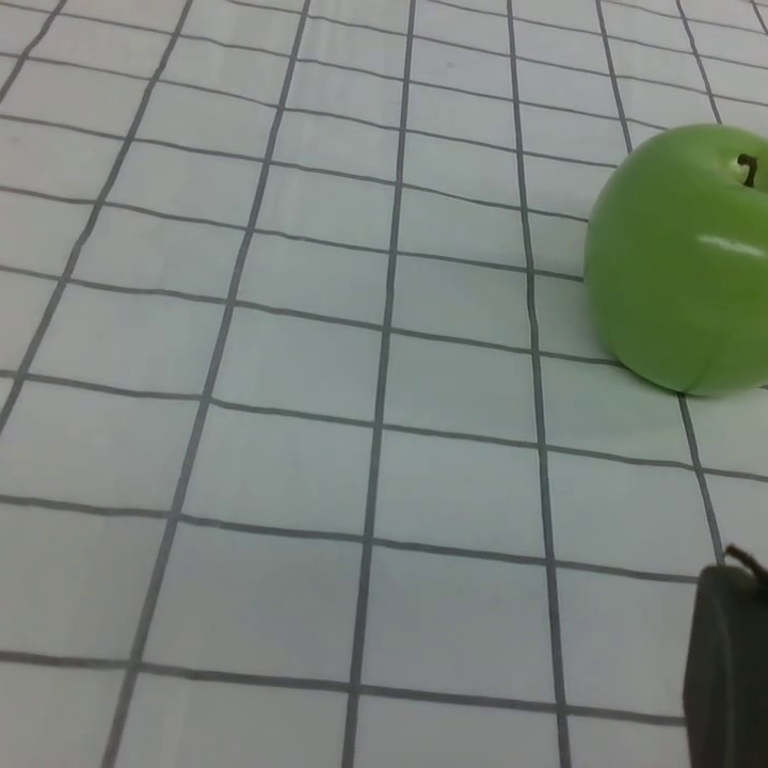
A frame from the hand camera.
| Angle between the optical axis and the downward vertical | 45 deg |
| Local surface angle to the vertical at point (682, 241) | 26 deg |
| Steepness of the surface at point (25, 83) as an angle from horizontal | 0 deg |
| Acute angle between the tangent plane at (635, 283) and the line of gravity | 1 deg |
